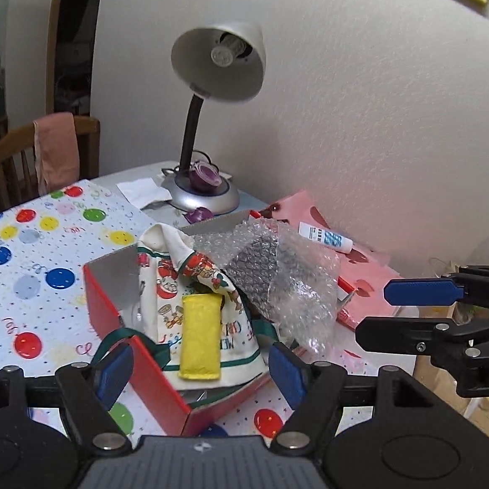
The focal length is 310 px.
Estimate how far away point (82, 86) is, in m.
2.84
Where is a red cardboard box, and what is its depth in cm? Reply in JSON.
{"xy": [110, 276], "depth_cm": 38.6}
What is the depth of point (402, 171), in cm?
54.7
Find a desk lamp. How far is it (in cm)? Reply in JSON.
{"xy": [220, 61], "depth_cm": 40.0}
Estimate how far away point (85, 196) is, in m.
0.64
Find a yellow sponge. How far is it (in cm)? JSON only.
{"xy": [201, 330], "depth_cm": 32.9}
